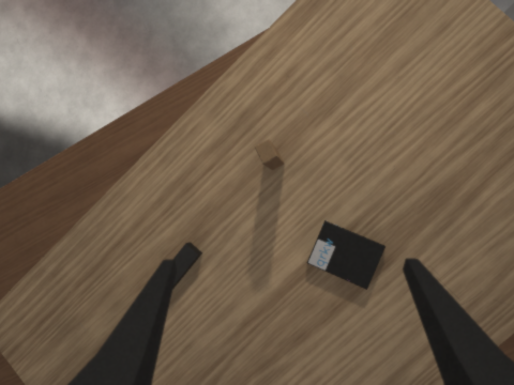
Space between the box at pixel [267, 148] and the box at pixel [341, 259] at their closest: 6.0 centimetres
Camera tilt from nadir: 10°
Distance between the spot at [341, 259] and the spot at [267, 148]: 11.4 centimetres
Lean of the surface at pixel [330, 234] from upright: 90°
